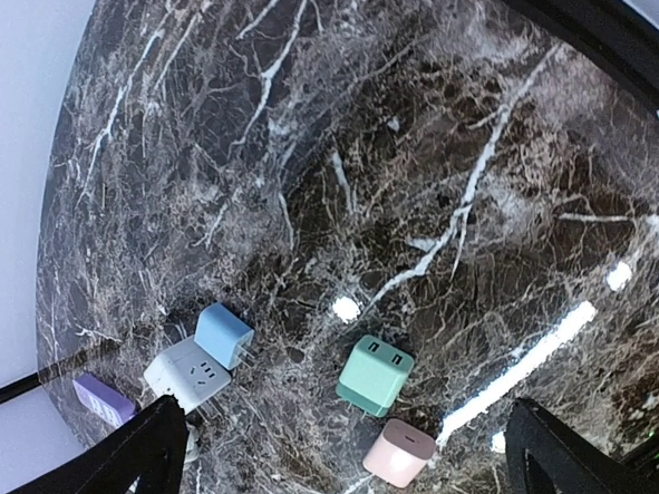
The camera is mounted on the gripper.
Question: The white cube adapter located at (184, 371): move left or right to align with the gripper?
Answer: right

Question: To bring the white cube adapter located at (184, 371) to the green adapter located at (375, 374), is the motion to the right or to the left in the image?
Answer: right

